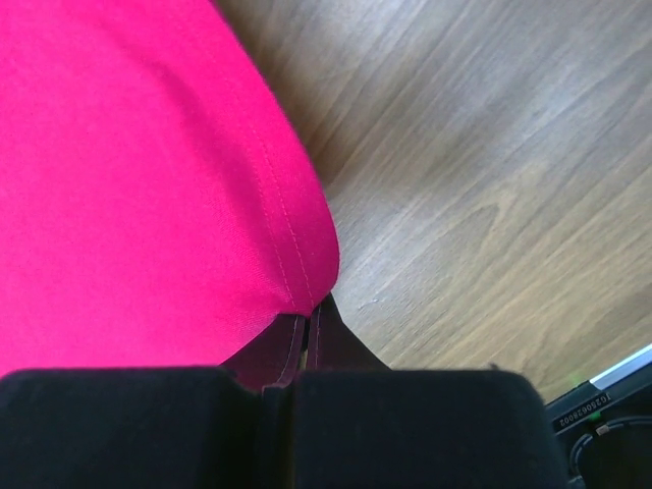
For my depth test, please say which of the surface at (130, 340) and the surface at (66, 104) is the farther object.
surface at (130, 340)

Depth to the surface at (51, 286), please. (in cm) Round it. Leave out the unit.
26

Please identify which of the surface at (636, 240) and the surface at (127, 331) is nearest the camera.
surface at (636, 240)

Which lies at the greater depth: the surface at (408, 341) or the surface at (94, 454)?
surface at (408, 341)

